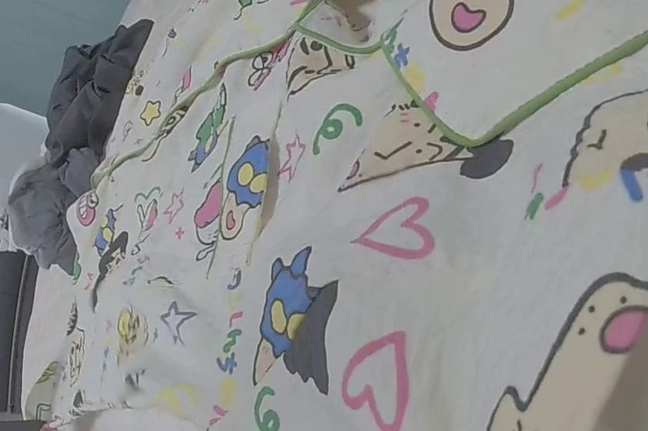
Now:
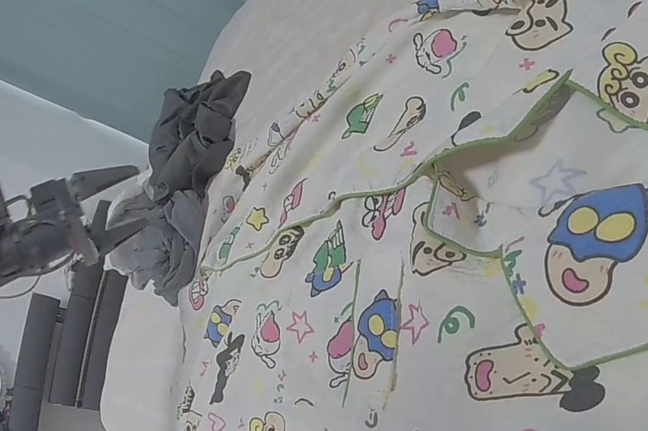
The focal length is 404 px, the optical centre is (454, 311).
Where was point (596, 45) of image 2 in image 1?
out of view
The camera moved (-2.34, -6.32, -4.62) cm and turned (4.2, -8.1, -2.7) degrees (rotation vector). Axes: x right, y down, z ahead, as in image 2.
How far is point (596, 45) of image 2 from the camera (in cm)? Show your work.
Match in image 1: out of view, so can't triangulate
Depth ~ 18.0 cm
